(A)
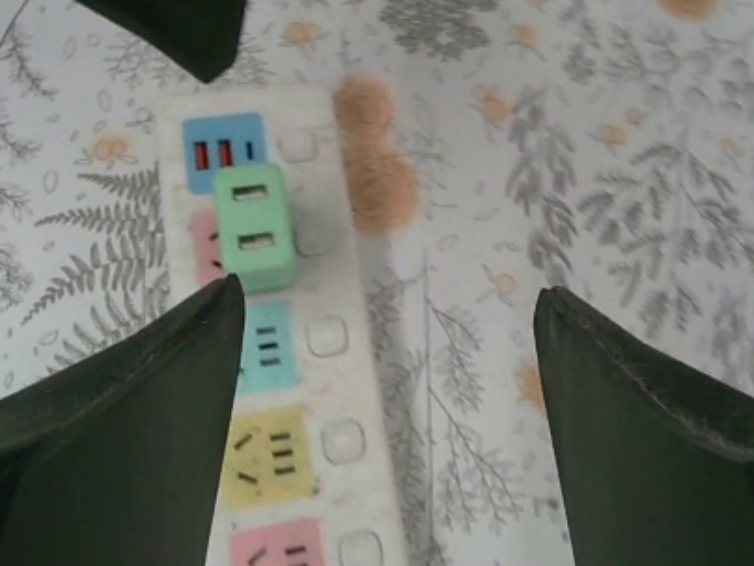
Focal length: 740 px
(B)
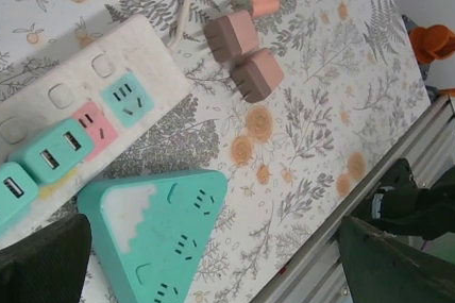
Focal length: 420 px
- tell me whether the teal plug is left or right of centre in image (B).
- Left
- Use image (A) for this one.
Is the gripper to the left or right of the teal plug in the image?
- Right
